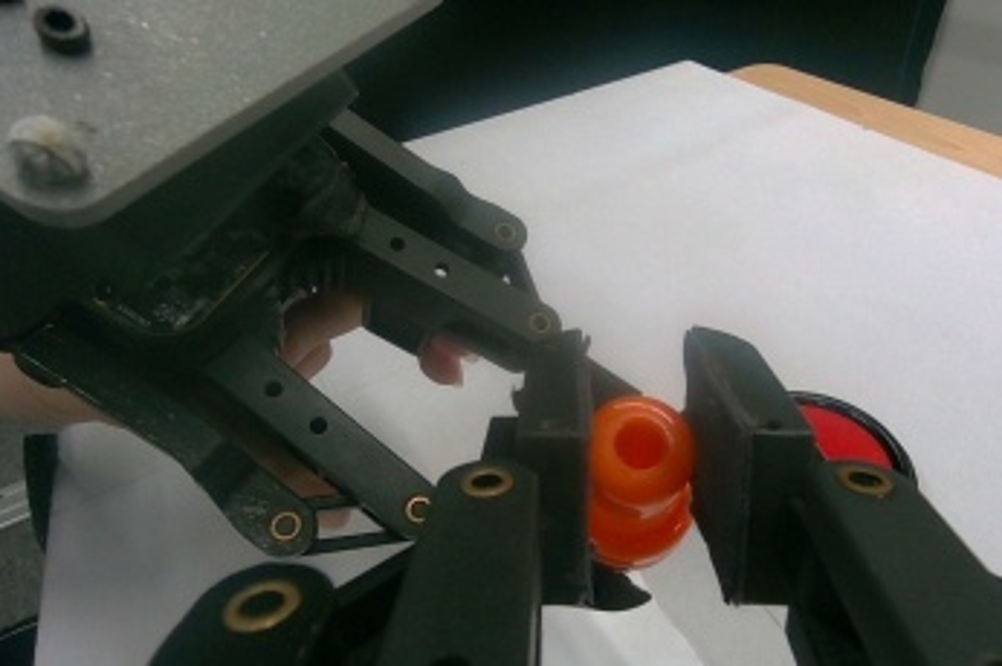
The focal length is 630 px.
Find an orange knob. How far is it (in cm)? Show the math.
Position in the image: (638, 435)
Endpoints: (637, 566), (645, 399)
Apparent span = sqrt((645 - 637)^2 + (566 - 399)^2) = 167 px
True span ≈ 2.6 cm
Depth = focal length * true span / apparent span = 630 * 2.6 / 167 = 9.8 cm
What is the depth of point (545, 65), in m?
0.664
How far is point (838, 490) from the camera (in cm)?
6.8
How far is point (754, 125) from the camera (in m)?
0.454
